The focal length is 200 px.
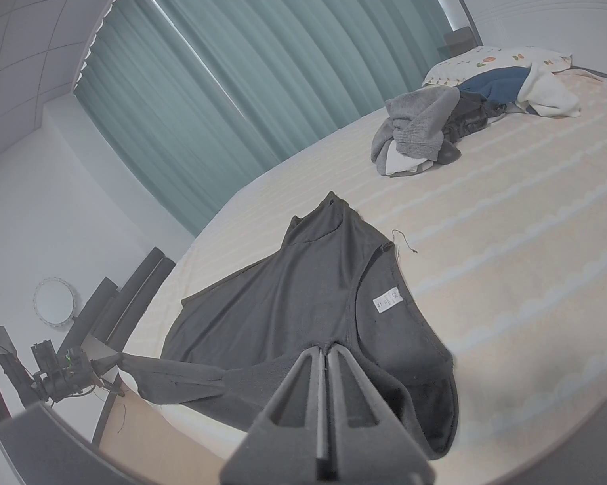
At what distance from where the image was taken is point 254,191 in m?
1.180

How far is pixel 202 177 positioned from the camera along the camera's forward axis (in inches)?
77.87

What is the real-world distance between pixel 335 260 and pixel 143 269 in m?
2.475

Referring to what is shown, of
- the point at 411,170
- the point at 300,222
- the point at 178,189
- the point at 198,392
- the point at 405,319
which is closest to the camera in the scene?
the point at 405,319

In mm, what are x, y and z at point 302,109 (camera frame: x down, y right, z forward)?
(-1002, -23, 1394)

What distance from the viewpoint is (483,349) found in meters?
0.124

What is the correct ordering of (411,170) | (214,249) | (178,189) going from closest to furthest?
(411,170) < (214,249) < (178,189)

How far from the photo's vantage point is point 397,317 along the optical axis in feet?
0.654

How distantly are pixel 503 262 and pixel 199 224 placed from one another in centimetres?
277.9

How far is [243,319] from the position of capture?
35.3 centimetres

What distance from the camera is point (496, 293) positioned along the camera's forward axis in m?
0.146

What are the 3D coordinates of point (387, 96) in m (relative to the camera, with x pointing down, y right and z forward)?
(-1.055, 0.587, 1.210)

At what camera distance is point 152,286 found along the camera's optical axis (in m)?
1.962

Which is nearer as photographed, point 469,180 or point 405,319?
point 405,319

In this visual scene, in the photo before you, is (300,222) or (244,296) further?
(300,222)

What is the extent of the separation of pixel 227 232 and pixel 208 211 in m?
1.668

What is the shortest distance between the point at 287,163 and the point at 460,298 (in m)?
1.242

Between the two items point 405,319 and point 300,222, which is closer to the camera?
point 405,319

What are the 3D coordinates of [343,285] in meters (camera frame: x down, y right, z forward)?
(0.059, 0.054, 0.275)

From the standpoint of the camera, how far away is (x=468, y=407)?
103mm

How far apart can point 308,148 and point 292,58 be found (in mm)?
711

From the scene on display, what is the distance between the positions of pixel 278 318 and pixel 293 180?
66.0cm

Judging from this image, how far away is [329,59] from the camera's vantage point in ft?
3.673
